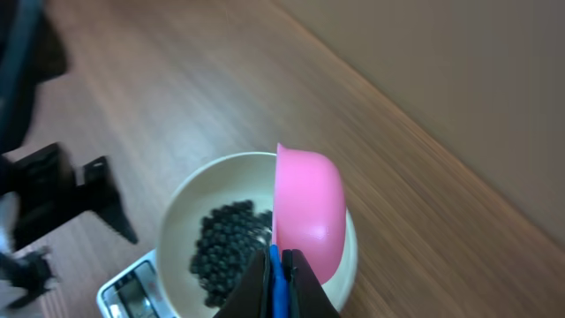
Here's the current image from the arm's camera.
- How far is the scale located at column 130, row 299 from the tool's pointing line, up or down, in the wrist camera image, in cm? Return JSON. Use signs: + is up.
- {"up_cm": -17.7}
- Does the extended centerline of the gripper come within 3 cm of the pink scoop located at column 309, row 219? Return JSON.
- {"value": true}
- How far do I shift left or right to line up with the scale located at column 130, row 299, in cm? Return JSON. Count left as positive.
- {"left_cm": 15.2}
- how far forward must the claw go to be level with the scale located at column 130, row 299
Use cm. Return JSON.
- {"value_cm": 12.9}
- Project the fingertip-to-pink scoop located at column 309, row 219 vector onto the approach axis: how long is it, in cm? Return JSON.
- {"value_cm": 2.5}
